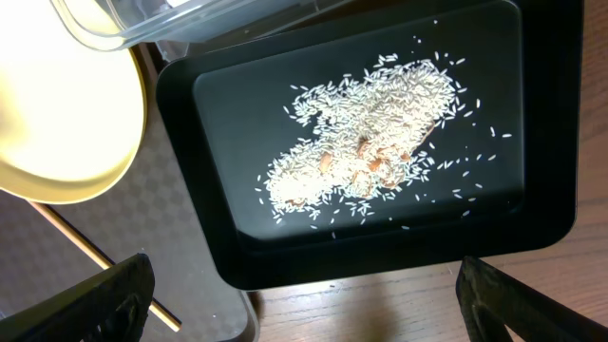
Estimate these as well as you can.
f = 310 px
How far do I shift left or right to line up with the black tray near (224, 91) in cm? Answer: 6.2 centimeters left
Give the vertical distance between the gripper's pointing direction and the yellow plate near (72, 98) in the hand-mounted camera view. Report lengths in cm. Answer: 2.0 centimeters up
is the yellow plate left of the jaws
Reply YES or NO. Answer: YES
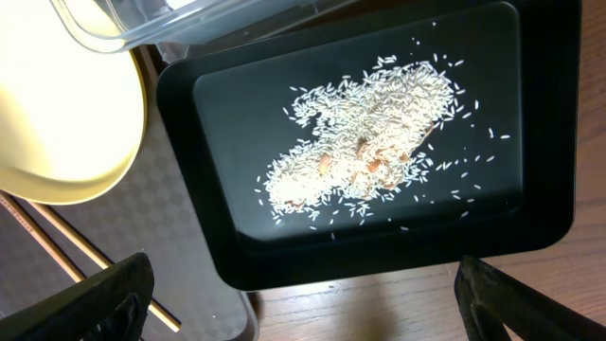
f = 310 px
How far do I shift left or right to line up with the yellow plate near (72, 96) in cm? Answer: 19.2 centimeters left
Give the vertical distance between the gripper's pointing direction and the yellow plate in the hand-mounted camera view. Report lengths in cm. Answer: 2.1 centimeters up
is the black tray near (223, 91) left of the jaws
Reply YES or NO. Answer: YES
